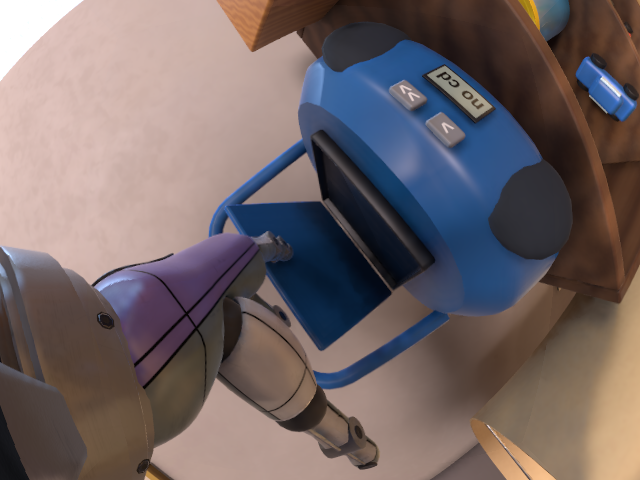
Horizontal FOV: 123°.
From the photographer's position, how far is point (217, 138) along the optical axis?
43.2 cm

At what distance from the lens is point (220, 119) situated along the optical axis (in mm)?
430

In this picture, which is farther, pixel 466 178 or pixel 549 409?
pixel 549 409

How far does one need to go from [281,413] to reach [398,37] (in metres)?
0.233

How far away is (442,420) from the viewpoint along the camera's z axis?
560 mm

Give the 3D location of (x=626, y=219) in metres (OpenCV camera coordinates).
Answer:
(0.325, -0.022, 0.197)

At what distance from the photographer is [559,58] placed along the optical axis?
0.866 ft

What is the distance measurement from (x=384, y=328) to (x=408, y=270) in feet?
0.972

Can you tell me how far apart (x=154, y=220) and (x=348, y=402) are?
0.473 meters

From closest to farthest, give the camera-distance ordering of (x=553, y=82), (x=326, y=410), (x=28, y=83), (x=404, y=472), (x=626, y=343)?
(x=326, y=410)
(x=553, y=82)
(x=626, y=343)
(x=28, y=83)
(x=404, y=472)

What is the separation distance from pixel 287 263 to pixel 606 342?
0.322 metres

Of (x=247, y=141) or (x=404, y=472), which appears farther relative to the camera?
(x=404, y=472)

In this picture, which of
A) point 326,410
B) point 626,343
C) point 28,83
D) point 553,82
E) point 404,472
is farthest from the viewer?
point 404,472

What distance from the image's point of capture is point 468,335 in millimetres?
546

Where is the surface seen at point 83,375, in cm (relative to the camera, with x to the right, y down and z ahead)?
(-3.5, 2.0, 3.2)

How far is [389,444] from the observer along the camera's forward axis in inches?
21.29

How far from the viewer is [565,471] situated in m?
0.125

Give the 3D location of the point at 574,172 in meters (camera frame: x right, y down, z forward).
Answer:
(0.180, -0.048, 0.154)

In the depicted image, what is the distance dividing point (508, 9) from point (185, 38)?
1.629 feet

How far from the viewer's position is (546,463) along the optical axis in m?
0.144

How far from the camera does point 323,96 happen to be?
0.192 meters

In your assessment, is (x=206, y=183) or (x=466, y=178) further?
(x=206, y=183)

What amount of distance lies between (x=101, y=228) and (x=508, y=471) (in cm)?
82.5
